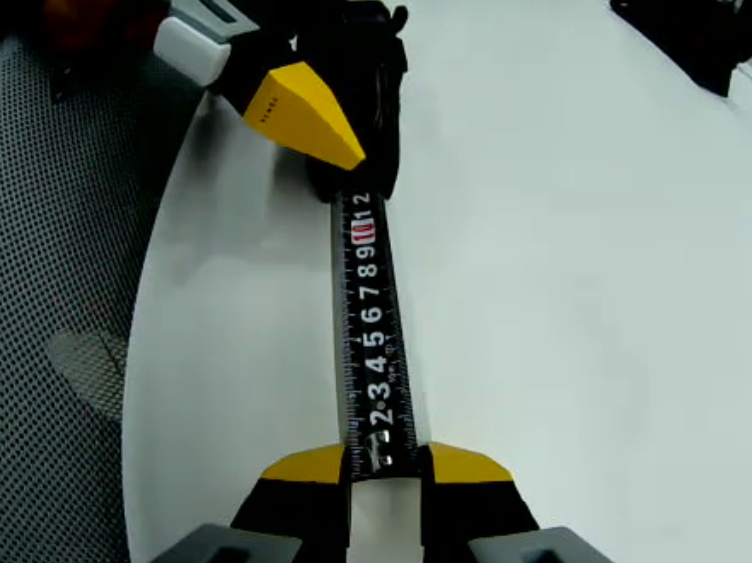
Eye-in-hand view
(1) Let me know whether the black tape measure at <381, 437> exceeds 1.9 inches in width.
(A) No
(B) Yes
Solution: (A)
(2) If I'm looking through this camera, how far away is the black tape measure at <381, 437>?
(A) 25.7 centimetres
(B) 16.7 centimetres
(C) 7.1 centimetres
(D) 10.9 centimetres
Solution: (D)
